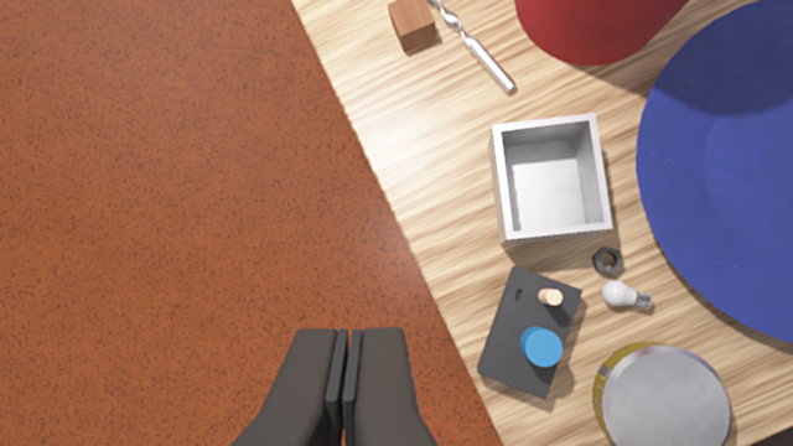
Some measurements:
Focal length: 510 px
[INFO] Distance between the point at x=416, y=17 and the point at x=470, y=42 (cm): 5.0 cm
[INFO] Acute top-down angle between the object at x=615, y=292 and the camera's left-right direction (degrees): 15 degrees
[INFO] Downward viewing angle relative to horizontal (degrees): 81 degrees
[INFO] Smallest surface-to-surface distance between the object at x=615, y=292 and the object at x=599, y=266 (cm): 0.4 cm
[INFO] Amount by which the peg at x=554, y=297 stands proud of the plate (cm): 3.2 cm
